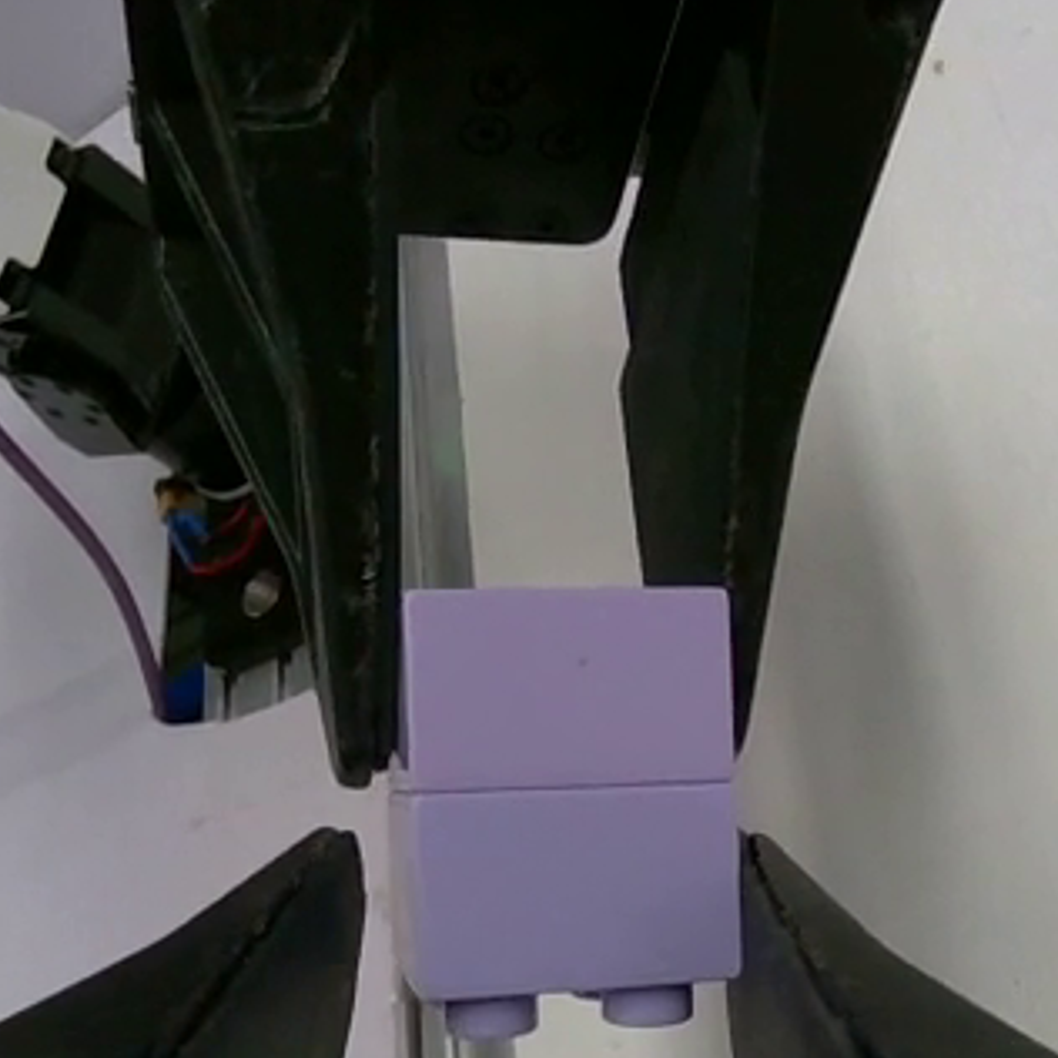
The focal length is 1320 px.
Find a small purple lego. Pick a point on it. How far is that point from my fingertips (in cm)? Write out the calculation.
Where the fingertips would meet: pixel (541, 863), depth ≈ 14.9 cm
Small purple lego: pixel (564, 821), depth ≈ 12.5 cm
Forward = object depth − fingertip depth = 12.5 − 14.9 = -2.4 cm
Right of the fingertips ≈ 0.3 cm
Down from the fingertips ≈ -0.7 cm
Distance = √(forward² + right² + down²) = √((-2.4)² + 0.3² + (-0.7)²) = 2.5 cm
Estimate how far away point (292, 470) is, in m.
0.141
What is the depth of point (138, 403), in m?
0.462
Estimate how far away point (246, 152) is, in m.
0.114
